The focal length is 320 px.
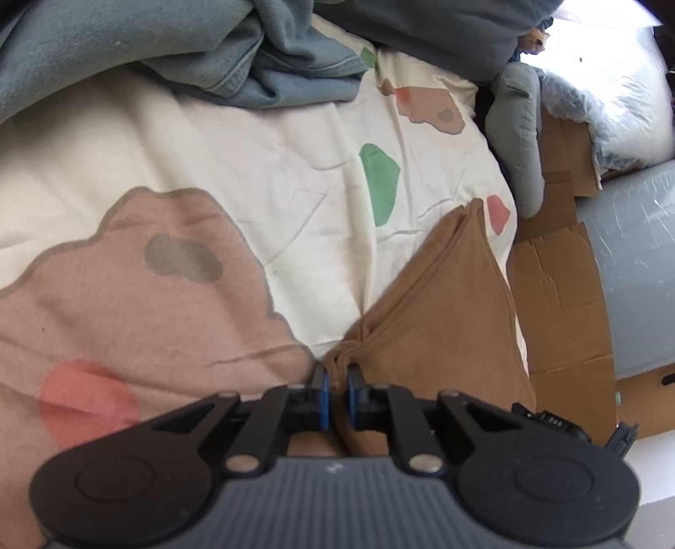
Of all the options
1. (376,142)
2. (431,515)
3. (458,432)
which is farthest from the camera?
(376,142)

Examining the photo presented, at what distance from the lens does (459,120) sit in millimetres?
342

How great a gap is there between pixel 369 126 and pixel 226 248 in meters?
0.173

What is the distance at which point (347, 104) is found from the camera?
219 millimetres

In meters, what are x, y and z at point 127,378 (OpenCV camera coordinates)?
(-0.067, 0.027, 0.083)

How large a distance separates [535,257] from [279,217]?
631 millimetres

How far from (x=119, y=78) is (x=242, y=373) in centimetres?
14.8

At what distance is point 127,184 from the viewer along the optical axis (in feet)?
0.325

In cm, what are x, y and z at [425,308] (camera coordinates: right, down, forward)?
(6.5, 0.9, 20.8)

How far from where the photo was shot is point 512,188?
0.426 meters

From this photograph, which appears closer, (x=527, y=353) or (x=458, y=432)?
(x=458, y=432)

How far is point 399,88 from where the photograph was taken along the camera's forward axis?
31.4 centimetres

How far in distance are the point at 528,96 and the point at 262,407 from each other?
0.526m

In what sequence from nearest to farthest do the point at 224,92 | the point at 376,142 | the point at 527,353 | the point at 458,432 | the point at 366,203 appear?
the point at 458,432, the point at 224,92, the point at 366,203, the point at 376,142, the point at 527,353

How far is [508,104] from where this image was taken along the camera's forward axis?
0.352 meters

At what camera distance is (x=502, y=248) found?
0.418 metres

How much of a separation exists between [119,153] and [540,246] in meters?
0.709

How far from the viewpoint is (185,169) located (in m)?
0.117

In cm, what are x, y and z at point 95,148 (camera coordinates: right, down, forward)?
(-9.5, -5.9, 8.8)

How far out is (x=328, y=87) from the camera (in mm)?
185

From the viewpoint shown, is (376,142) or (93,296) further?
(376,142)

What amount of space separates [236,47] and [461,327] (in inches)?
9.99

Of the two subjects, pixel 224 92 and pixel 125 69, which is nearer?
pixel 125 69
